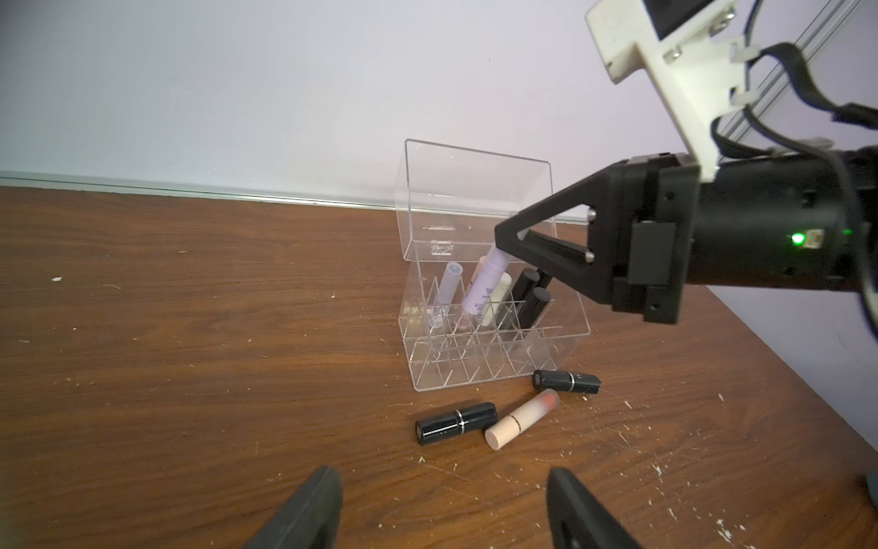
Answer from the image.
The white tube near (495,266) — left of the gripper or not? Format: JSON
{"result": false}
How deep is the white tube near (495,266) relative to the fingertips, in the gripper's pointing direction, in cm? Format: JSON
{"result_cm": 16.0}
